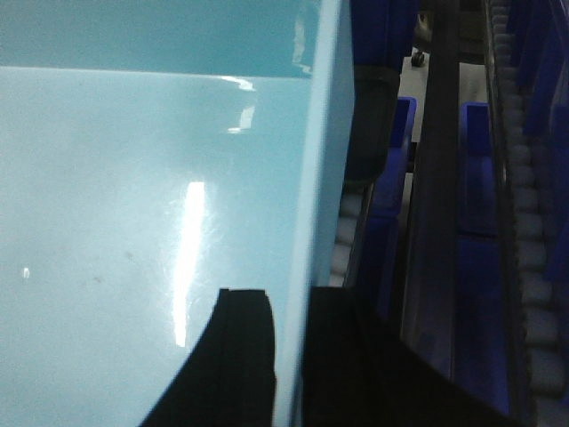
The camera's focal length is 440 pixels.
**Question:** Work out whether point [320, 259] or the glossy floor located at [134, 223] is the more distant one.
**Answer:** The glossy floor located at [134, 223].

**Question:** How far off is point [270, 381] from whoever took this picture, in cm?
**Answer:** 8.1 cm.

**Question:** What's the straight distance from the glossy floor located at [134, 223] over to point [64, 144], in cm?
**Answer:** 5.8 cm.

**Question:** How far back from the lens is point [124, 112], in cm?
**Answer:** 22.4 cm.

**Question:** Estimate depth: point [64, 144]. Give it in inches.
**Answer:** 8.8 in.

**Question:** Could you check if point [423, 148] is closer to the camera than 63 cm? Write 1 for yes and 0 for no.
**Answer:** 1

